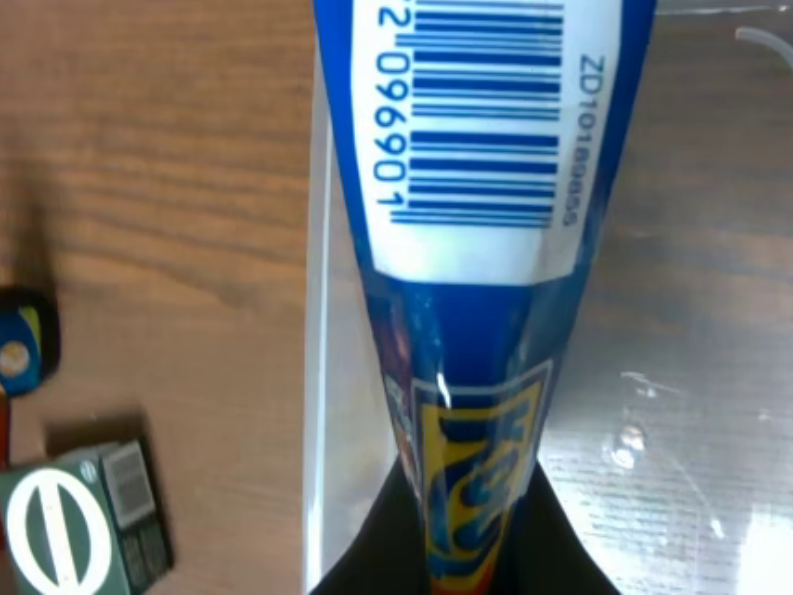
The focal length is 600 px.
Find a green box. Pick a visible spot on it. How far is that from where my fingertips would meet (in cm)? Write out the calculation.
Where the fingertips would meet: pixel (466, 479), depth ≈ 9.5 cm
Green box: pixel (84, 528), depth ≈ 24.7 cm
Forward = object depth − fingertip depth = 24.7 − 9.5 = 15.2 cm
Right of the fingertips ≈ -15.9 cm
Down from the fingertips ≈ 7.7 cm
Distance = √(forward² + right² + down²) = √(15.2² + (-15.9)² + 7.7²) = 23.3 cm
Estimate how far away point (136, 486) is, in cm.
25.7
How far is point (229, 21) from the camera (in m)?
0.25
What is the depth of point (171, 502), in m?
0.27
